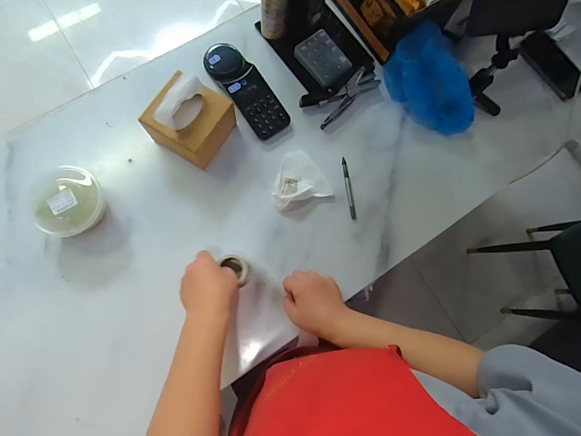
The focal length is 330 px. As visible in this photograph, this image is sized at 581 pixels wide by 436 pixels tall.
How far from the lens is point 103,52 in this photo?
1621 mm

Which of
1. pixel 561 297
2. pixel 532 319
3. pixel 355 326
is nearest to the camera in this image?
pixel 355 326

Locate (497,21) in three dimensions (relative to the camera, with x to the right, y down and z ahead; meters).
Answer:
(0.358, -0.341, 0.564)

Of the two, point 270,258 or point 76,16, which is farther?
point 76,16

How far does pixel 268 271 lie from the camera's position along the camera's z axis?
598 mm

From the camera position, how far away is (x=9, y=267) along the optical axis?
572mm

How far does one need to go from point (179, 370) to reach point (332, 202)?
384 mm

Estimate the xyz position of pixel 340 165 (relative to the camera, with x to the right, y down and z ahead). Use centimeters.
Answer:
(9.8, -10.4, 63.9)

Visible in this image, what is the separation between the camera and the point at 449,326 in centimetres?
140.0

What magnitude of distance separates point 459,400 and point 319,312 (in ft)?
0.747

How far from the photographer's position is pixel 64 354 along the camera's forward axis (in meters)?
0.549

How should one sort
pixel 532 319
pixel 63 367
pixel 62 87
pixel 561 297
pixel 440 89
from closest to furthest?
pixel 63 367
pixel 440 89
pixel 532 319
pixel 561 297
pixel 62 87

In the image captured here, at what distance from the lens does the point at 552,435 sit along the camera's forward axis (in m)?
0.226

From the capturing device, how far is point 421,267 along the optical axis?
54.87 inches

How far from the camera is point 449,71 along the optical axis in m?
0.618

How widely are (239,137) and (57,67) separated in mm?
1517

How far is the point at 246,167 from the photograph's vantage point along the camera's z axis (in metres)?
0.625

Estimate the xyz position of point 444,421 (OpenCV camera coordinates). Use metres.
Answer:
(0.123, 0.163, 0.261)

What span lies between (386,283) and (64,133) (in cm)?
129.0

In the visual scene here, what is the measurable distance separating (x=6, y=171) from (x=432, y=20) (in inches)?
32.64

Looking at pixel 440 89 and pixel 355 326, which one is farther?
pixel 440 89

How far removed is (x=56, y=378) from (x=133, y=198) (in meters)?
0.323
